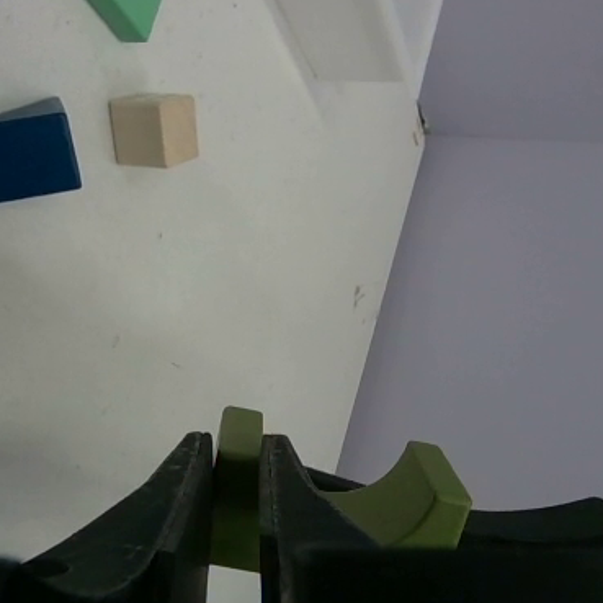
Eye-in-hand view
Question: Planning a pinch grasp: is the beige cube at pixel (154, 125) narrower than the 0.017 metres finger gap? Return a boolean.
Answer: false

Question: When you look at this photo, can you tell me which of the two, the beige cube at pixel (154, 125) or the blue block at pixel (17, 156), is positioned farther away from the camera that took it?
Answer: the beige cube

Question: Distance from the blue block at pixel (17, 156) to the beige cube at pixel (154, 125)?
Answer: 7.5 centimetres

